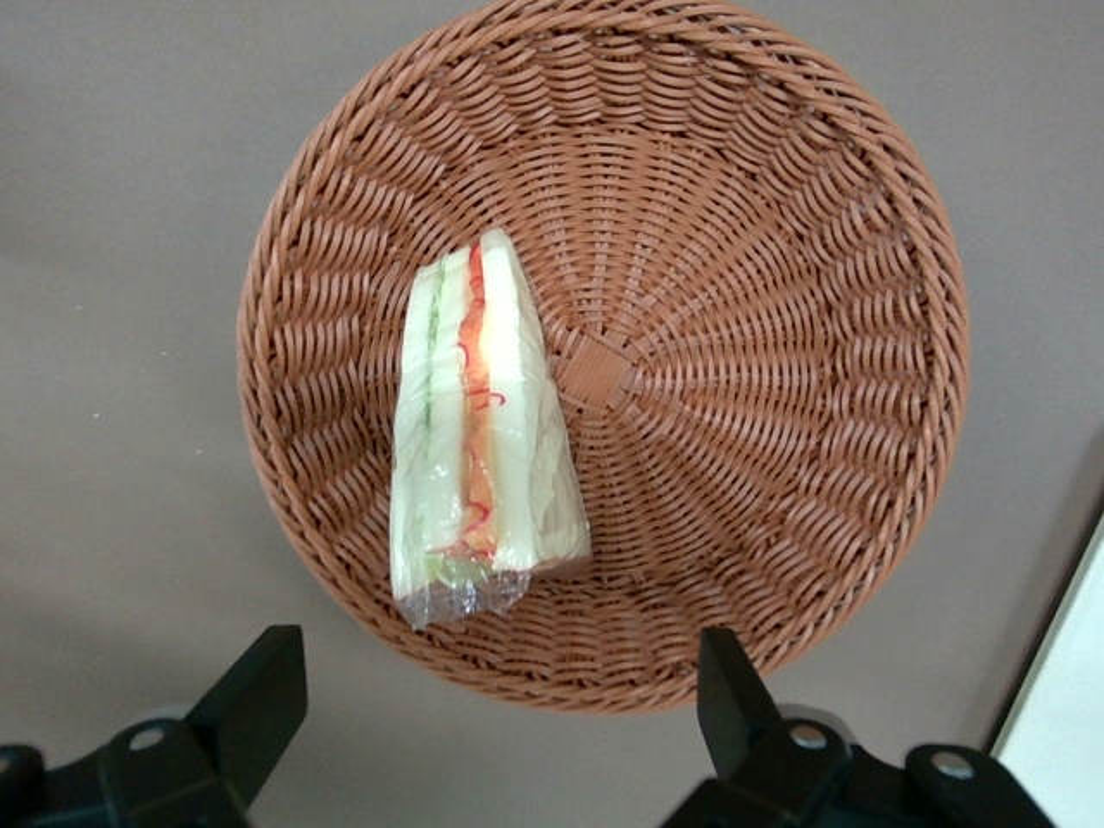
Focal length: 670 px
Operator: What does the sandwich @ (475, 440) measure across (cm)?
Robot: 6.3
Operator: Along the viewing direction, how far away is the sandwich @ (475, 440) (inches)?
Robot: 8.9
